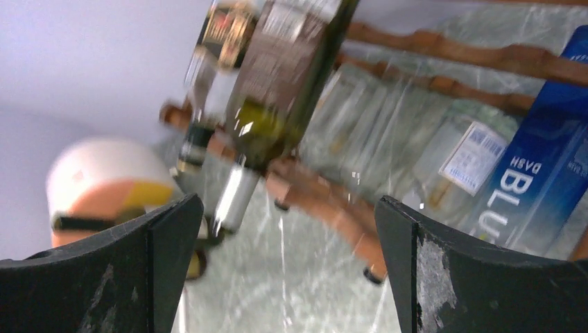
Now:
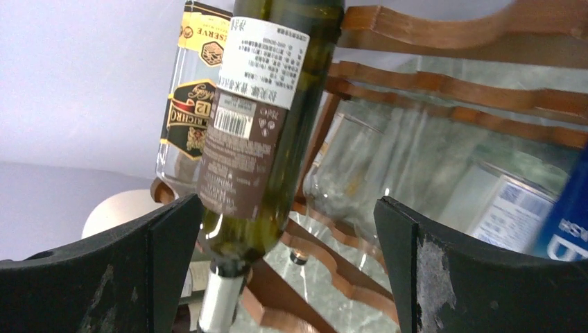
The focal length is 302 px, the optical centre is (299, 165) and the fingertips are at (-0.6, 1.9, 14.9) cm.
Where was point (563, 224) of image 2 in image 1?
[515, 159]
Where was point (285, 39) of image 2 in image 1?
out of view
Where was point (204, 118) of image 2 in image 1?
[237, 40]
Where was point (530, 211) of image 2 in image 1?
[490, 151]
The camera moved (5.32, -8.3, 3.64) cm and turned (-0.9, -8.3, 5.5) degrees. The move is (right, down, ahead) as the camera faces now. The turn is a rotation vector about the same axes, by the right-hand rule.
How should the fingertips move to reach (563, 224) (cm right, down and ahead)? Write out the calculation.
Same point in image 1: (515, 159)
Lens distortion: small
Corrected for the turn = (515, 159) rotated by (0.9, 8.3, -5.5) degrees = (587, 128)
Shift in y = 128 - 224 = -96 px
Pixels from centre = 128 - 165 = -37 px
Depth = (focal length * move down - pixels from centre * move ahead) / shift = (302 * (-8.3) - (-37) * 3.64) / (-96) = (-2506.6 - (-134.68)) / (-96) = -2371.92 / (-96) = 24.7 cm
Right of the camera ≈ 21.9 cm
Down from the camera ≈ 4.9 cm
From the fingertips = (right, down, depth) - fingertips = (21.9, 4.9, 24.7) - (-0.6, 1.9, 14.9) = (22.5, 3.0, 9.8) cm
Would closing now pinch that exact spot? no
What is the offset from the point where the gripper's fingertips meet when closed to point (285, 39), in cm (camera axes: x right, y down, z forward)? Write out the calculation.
Same point in image 1: out of view, so can't triangulate
Depth ≈ 17.6 cm
Right of the camera = (x - centre x) * depth / focal length = (285 - 299) * 17.6 / 302 = -0.8 cm
Down from the camera = (y - centre y) * depth / focal length = (39 - 165) * 17.6 / 302 = -7.3 cm
From the fingertips = (right, down, depth) - fingertips = (-0.8, -7.3, 17.6) - (-0.6, 1.9, 14.9) = (-0.2, -9.2, 2.7) cm
Would closing now pinch that exact spot? no
